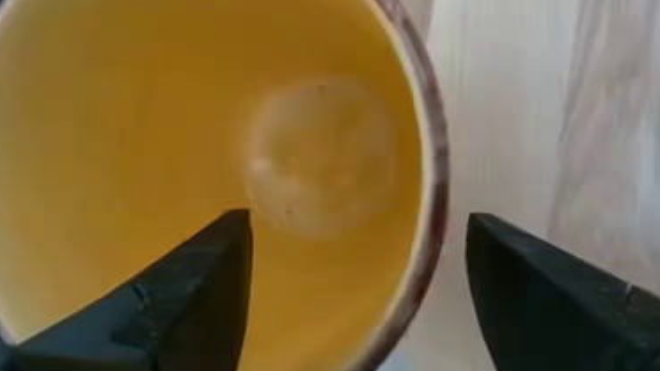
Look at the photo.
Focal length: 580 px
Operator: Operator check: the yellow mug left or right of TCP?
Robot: left
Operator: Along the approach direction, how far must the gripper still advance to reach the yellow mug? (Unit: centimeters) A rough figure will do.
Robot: roughly 2 centimeters
